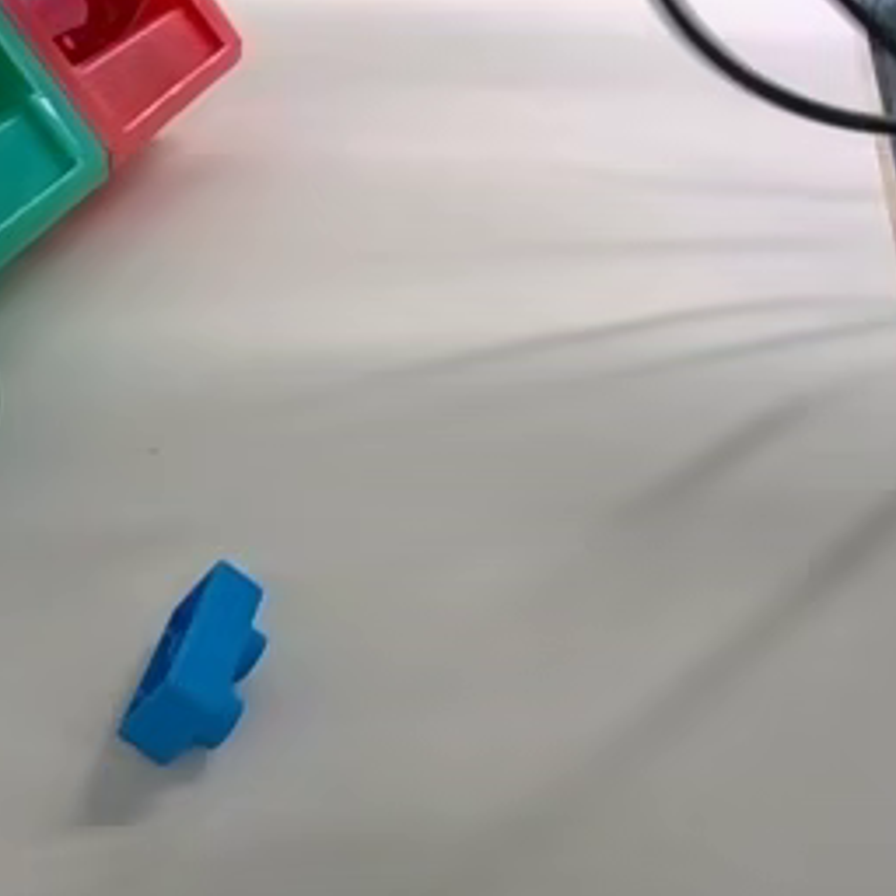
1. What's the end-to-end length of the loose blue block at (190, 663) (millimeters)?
36 mm
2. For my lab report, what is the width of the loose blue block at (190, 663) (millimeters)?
15 mm
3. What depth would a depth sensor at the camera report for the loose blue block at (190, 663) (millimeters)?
217 mm
